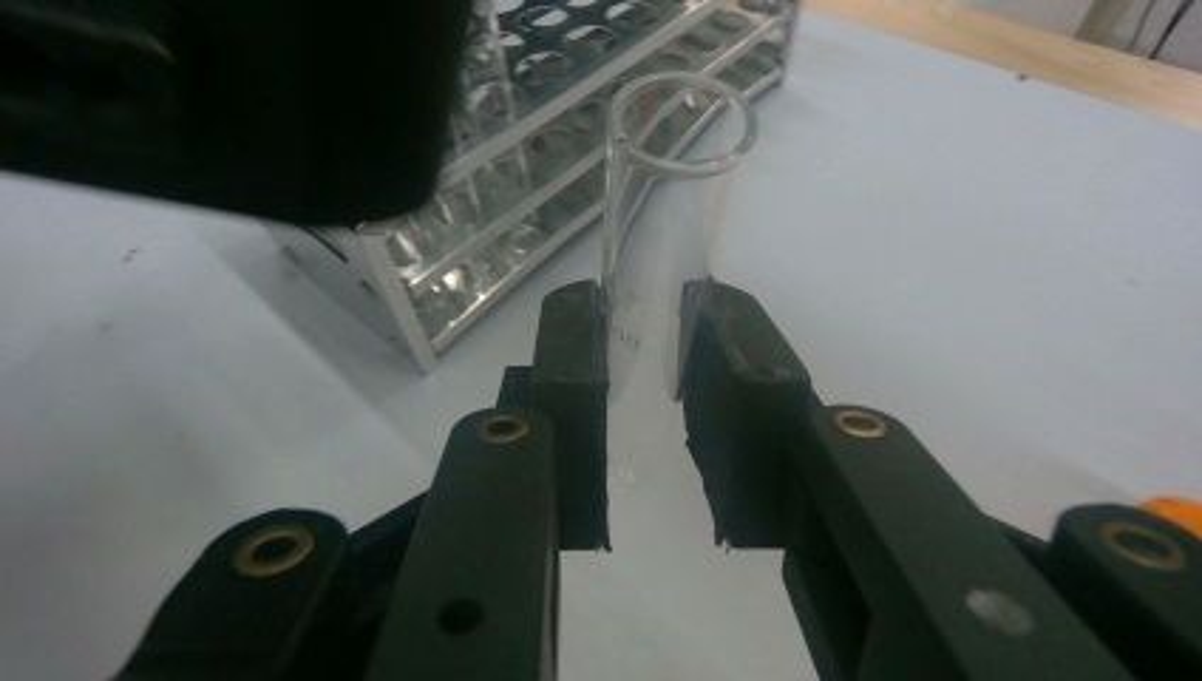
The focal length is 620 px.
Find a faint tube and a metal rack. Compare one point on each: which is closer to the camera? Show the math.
Faint tube: pixel (681, 126), depth ≈ 8.2 cm
Metal rack: pixel (418, 270), depth ≈ 19.6 cm
Depths: 8.2 < 19.6
Answer: faint tube
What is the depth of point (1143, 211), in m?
0.260
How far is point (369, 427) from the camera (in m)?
0.212
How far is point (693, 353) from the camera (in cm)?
9.5
